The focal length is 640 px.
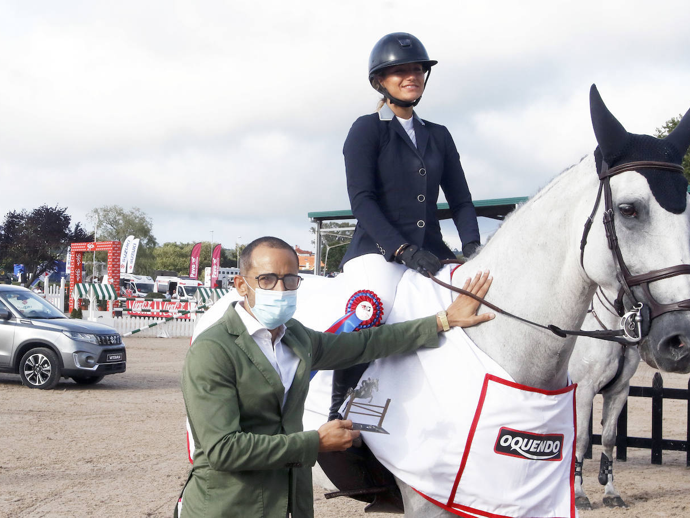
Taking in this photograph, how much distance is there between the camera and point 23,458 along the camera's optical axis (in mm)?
6874

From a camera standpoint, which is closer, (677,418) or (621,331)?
(621,331)

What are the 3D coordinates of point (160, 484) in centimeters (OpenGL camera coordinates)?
(-179, -219, -615)

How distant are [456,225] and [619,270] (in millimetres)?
1301

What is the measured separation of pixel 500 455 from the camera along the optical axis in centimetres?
258

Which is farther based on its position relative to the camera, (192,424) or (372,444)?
(372,444)

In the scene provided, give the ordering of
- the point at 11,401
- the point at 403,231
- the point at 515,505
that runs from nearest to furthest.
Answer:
the point at 515,505 < the point at 403,231 < the point at 11,401

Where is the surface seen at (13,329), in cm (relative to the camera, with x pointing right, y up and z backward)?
(-591, -125, -1134)

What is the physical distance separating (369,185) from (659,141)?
1.29 meters

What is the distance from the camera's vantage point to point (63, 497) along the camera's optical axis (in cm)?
559

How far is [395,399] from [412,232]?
33.7 inches

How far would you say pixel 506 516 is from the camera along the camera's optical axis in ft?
8.54

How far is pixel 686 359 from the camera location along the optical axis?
86.6 inches

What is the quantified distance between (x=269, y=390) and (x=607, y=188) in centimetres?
150

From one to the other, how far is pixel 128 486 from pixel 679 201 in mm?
5539

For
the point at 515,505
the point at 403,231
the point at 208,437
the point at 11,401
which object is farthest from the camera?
the point at 11,401

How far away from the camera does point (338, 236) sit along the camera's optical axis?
2091 cm

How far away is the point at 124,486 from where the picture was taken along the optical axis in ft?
19.9

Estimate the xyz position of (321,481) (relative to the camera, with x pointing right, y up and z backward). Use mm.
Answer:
(-127, -1186, -3392)

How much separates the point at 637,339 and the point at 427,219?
1.23 meters

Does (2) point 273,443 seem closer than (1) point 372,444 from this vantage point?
Yes

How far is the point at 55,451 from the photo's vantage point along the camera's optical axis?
23.7 ft

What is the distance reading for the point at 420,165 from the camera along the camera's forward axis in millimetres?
3213
